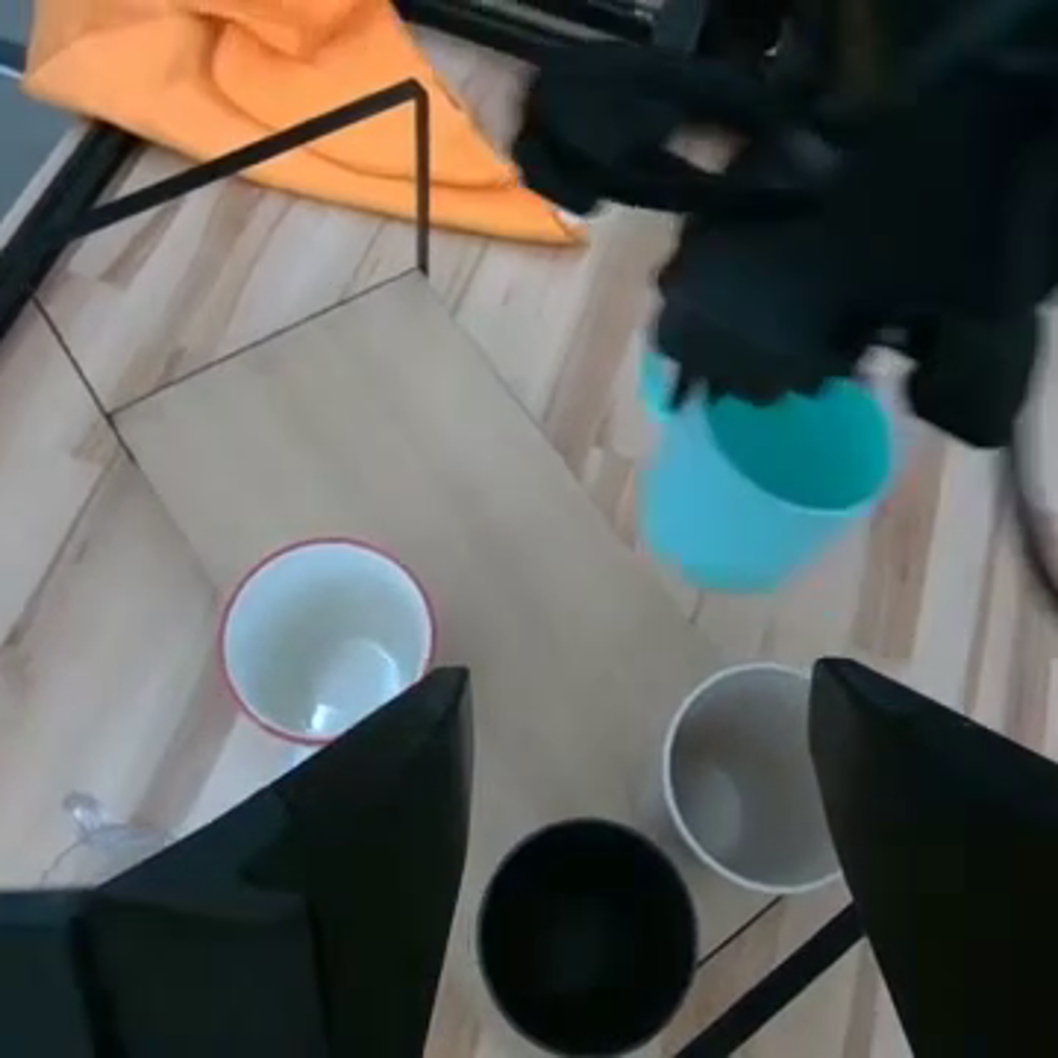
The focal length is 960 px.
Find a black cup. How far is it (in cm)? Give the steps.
Pixel: (589, 921)
Opposite edges: (480, 937), (695, 937)
Apparent span = 695 - 480 = 215 px
Physical span ≈ 7.5 cm
Distance = focal length · physical span / apparent span = 960 · 7.5 / 215 = 33.5 cm
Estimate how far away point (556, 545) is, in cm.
52.0
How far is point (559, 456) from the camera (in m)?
0.54
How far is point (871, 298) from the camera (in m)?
0.25
